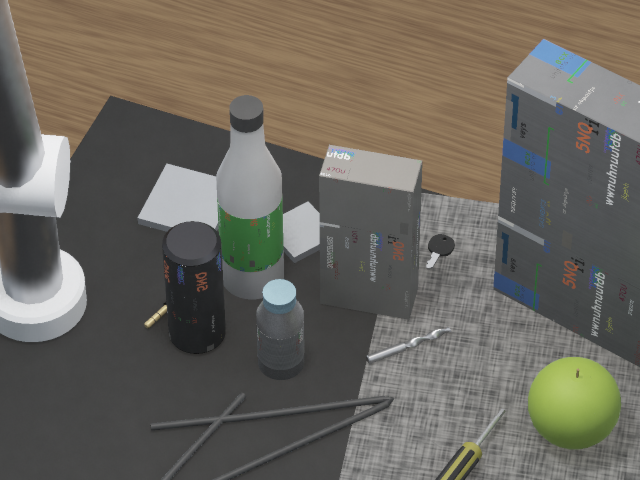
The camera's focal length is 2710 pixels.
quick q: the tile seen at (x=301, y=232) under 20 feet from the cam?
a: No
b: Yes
b
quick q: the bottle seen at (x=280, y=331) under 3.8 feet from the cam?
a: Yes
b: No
b
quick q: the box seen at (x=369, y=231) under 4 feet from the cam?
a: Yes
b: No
b
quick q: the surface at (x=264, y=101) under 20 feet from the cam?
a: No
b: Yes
b
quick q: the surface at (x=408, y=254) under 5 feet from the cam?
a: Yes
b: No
b
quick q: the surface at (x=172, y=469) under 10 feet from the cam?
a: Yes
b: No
a
